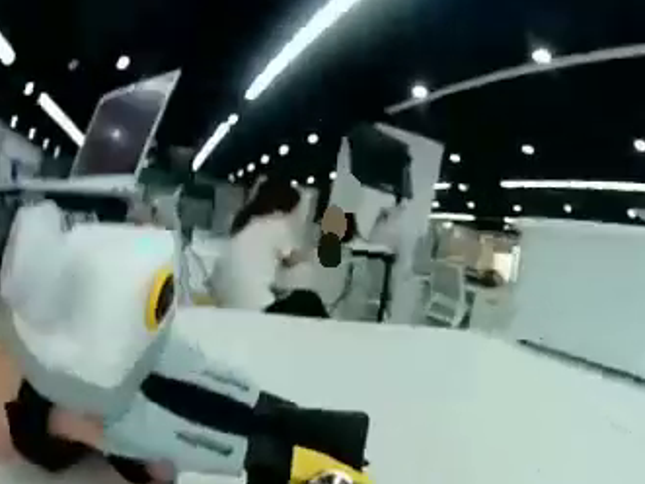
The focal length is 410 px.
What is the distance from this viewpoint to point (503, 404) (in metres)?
0.384

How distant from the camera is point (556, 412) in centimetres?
36.2

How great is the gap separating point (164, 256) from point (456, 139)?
17.881 ft

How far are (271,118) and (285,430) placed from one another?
5520 mm

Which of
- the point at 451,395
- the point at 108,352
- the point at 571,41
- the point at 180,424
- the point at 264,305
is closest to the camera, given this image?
the point at 108,352

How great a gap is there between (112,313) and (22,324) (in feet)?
0.129

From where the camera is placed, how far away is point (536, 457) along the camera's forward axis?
0.832 ft

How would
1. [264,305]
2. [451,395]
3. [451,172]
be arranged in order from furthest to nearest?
[451,172]
[264,305]
[451,395]

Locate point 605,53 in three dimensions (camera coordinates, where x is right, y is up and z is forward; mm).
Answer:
(2056, 1563, 2374)

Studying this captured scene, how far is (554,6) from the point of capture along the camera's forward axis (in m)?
2.367

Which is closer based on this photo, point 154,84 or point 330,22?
point 154,84

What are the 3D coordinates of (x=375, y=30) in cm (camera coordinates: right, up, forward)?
(42.7, 200.0, 347.8)

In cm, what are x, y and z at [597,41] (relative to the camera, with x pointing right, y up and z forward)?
(208.9, 173.1, 248.8)

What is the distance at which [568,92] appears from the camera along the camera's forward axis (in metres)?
3.455

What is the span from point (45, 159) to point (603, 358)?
6368 mm

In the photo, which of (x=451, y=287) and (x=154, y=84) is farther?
(x=451, y=287)

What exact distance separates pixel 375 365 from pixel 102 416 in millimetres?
391

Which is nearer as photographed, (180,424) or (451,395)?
(180,424)

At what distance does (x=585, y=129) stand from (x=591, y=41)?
1.650 metres

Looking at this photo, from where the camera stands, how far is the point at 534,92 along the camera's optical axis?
12.196 ft

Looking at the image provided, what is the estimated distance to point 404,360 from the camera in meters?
0.535

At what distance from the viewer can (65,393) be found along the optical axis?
13.1 cm

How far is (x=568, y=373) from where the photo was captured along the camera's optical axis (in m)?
0.560
